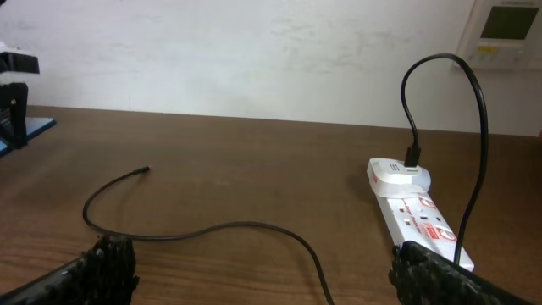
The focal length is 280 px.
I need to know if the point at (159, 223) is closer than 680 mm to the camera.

yes

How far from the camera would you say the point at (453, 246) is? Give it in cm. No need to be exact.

29 cm

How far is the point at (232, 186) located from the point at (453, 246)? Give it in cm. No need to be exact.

28 cm

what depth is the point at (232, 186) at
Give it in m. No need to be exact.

0.41 m

